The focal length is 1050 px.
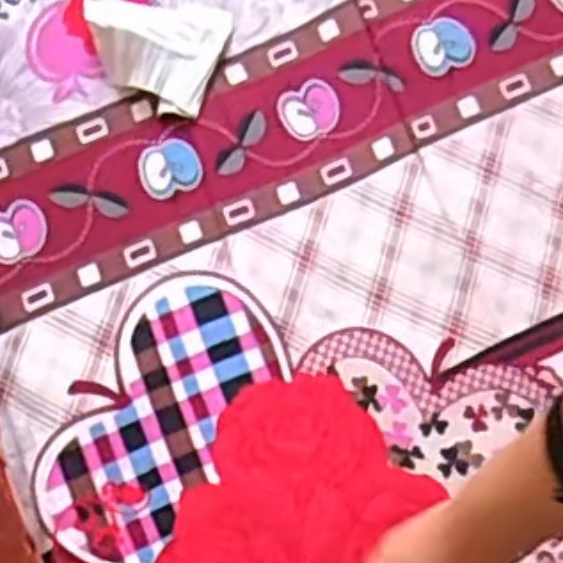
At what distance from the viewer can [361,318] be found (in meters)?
0.957

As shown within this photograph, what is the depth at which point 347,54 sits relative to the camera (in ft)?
3.341

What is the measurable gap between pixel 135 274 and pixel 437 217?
0.931ft

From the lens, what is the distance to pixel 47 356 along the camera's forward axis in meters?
0.936

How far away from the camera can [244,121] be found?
100.4cm

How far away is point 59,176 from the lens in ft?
3.218

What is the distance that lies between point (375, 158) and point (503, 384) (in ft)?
0.793

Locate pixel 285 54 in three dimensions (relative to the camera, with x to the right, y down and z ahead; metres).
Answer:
(0.004, -0.219, 1.020)

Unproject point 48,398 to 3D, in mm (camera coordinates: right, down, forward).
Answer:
(-206, 104, 928)

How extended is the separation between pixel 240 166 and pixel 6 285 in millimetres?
242

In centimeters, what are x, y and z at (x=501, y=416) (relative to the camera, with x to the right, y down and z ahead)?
(19.7, 12.1, 93.0)

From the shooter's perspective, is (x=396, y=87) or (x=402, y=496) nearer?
(x=402, y=496)

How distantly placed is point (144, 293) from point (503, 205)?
34.2cm

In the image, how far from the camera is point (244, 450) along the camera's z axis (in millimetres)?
922

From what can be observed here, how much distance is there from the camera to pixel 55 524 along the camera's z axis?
895mm

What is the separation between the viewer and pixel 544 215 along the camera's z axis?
979mm

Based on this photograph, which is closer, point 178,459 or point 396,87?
point 178,459

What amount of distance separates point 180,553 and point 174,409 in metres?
0.125

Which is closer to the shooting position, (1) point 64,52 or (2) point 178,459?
(2) point 178,459

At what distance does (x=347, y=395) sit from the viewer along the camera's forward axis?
93.9 cm

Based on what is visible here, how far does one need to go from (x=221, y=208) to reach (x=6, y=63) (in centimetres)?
25.4
